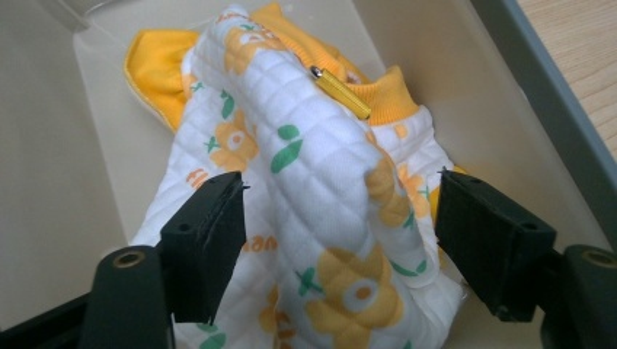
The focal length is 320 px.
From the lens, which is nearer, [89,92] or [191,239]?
[191,239]

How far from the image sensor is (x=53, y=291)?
0.383 feet

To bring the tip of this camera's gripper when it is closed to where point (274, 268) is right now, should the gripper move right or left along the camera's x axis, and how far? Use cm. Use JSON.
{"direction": "left", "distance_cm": 2.2}

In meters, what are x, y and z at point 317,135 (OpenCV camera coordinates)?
(0.002, -0.010, 0.083)

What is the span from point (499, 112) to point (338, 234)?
88mm

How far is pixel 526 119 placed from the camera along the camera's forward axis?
4.34 inches

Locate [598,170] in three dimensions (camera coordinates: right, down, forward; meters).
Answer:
(0.086, -0.001, 0.093)

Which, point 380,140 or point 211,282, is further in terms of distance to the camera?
point 380,140

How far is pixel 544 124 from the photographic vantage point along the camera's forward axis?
0.342 feet

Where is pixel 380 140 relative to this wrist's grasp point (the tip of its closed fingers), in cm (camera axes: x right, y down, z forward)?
(2.2, -2.3, 2.6)

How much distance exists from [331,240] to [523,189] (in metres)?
0.091

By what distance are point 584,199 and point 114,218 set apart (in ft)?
0.676

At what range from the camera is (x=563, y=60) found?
19.9cm

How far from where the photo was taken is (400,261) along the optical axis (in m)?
0.105

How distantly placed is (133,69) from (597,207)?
20.6 centimetres

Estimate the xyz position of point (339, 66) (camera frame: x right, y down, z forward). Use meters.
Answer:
(0.014, -0.050, 0.145)

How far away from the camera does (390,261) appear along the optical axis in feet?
0.344

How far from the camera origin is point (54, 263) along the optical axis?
0.122 meters

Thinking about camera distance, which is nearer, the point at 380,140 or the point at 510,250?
the point at 510,250

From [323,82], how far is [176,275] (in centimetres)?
7.2

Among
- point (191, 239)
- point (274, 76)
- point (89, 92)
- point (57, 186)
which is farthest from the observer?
point (89, 92)

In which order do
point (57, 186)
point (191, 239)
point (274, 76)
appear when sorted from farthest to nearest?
point (57, 186) → point (274, 76) → point (191, 239)

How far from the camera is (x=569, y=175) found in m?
0.102

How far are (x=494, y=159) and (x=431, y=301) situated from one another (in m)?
0.064

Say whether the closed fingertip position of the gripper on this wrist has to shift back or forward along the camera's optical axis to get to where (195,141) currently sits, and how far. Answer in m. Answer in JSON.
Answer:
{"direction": "forward", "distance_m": 0.033}

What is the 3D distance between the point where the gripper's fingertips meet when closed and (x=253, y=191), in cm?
3.5

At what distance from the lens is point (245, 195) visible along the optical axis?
5.05 inches
